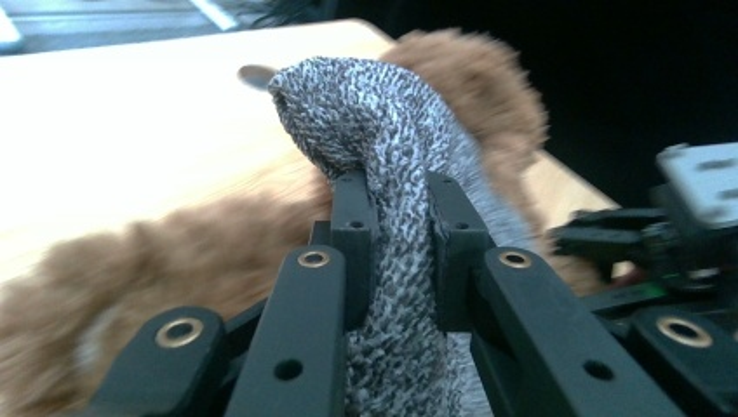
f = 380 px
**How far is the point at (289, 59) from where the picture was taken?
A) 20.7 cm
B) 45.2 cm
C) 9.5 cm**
B)

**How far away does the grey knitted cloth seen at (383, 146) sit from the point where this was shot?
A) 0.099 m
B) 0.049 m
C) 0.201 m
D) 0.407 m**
A)

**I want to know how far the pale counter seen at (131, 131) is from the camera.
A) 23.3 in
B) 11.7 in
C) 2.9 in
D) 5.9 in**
B)

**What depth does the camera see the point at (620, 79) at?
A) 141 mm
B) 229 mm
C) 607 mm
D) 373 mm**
C)

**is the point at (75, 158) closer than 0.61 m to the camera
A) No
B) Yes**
B)

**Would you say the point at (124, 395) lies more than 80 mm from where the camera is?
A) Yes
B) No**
B)

